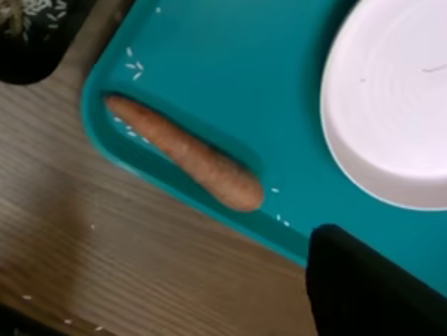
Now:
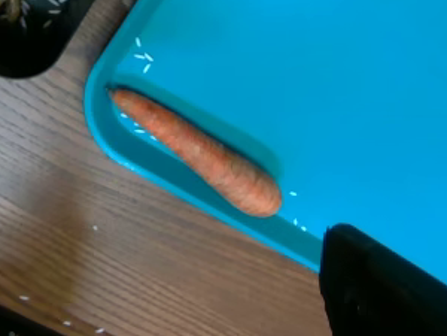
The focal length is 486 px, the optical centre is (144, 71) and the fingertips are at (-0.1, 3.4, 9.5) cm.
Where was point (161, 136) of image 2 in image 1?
[151, 137]
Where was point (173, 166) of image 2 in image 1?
[164, 166]
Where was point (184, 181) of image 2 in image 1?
[174, 180]
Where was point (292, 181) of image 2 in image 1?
[274, 178]
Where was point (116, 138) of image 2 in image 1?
[112, 141]
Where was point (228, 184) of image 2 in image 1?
[213, 180]
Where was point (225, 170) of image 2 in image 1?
[210, 167]
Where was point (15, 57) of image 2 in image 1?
[19, 66]
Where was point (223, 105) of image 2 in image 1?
[207, 108]
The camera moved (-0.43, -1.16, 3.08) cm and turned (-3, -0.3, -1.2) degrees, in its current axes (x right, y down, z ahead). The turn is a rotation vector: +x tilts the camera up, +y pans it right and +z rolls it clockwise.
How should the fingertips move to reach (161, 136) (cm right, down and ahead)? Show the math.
In image 1: (151, 137)
Lens distortion: small
Corrected for the turn = (151, 137) rotated by (3, 0.3, 1.2) degrees = (152, 111)
Shift in y = 111 - 136 = -25 px
Pixels from centre = 111 - 71 = 40 px
Depth = (focal length × move down - pixels from centre × move ahead) / shift = (486 × (-1.16) - 40 × 3.08) / (-25) = (-563.76 - 123.2) / (-25) = -686.96 / (-25) = 27.5 cm
Right of the camera = (x - centre x) × depth / focal length = (161 - 144) × 27.5 / 486 = 1.0 cm
Down from the camera = (y - centre y) × depth / focal length = (136 - 71) × 27.5 / 486 = 3.7 cm
Offset = (right, down, depth) - fingertips = (1.0, 3.7, 27.5) - (-0.1, 3.4, 9.5) = (1.1, 0.3, 18.0) cm
Is that point where the fingertips would close? no
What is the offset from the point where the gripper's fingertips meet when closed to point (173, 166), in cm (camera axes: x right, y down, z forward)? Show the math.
In image 1: (164, 166)
Lens distortion: small
Corrected for the turn = (164, 166) rotated by (3, 0.3, 1.2) degrees = (165, 140)
Shift in y = 140 - 166 = -26 px
Pixels from centre = 140 - 71 = 69 px
Depth = (focal length × move down - pixels from centre × move ahead) / shift = (486 × (-1.16) - 69 × 3.08) / (-26) = (-563.76 - 212.52) / (-26) = -776.28 / (-26) = 29.9 cm
Right of the camera = (x - centre x) × depth / focal length = (173 - 144) × 29.9 / 486 = 1.8 cm
Down from the camera = (y - centre y) × depth / focal length = (166 - 71) × 29.9 / 486 = 5.8 cm
Offset = (right, down, depth) - fingertips = (1.8, 5.8, 29.9) - (-0.1, 3.4, 9.5) = (1.9, 2.4, 20.4) cm
Is that point where the fingertips would close? no
